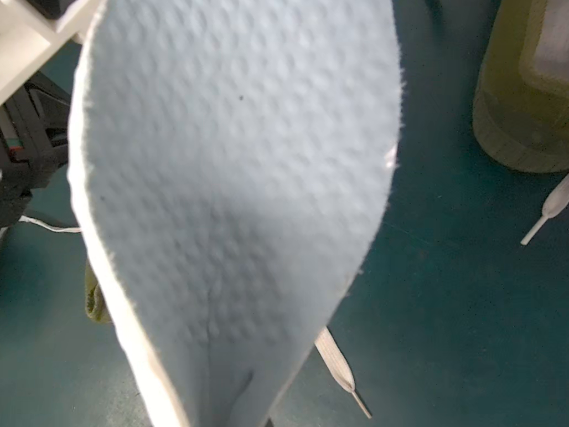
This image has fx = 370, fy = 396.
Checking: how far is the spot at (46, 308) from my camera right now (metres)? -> about 0.305m
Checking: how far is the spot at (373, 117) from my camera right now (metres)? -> about 0.073m
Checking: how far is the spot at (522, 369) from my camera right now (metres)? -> about 0.245m
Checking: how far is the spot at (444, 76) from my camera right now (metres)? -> about 0.292m
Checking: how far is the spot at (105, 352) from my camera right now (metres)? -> about 0.286m
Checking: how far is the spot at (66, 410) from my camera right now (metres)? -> about 0.281m
